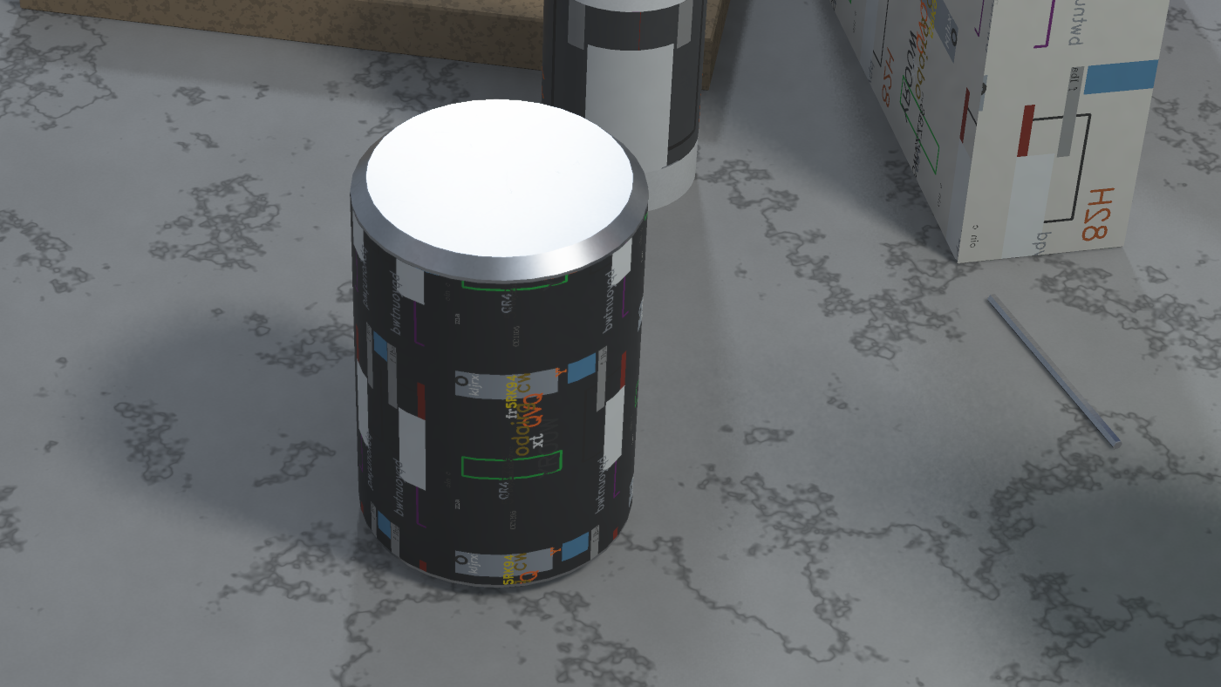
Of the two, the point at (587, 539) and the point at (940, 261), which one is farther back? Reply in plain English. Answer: In this photo, of the point at (587, 539) and the point at (940, 261), the more distant one is the point at (940, 261).
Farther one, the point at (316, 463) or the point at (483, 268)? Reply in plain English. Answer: Of the two, the point at (316, 463) and the point at (483, 268), the farther is the point at (316, 463).
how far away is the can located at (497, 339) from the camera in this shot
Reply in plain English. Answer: The can located at (497, 339) lies at roughly 694 mm from the camera.
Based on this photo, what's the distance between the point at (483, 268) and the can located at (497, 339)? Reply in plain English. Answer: The actual distance between the point at (483, 268) and the can located at (497, 339) is close to 21 mm.
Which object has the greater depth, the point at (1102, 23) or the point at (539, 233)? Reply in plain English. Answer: Given the point at (1102, 23) and the point at (539, 233), the farther one from the lens is the point at (1102, 23).
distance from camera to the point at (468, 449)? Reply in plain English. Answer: In this image, the depth of the point at (468, 449) is roughly 717 mm.
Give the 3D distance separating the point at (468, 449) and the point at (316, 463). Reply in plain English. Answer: The estimated distance from the point at (316, 463) to the point at (468, 449) is 85 mm.
